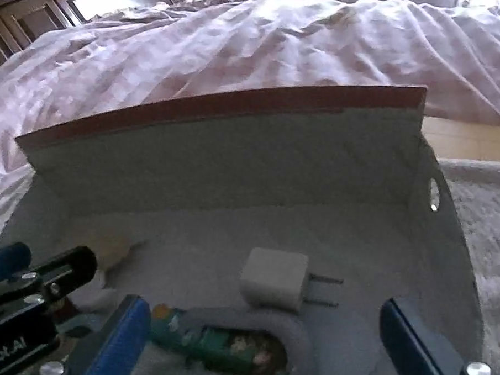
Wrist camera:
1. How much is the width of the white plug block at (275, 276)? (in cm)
3.0 cm
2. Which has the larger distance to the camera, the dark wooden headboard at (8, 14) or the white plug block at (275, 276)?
The dark wooden headboard
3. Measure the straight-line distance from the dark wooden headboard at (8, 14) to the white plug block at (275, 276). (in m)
1.227 m
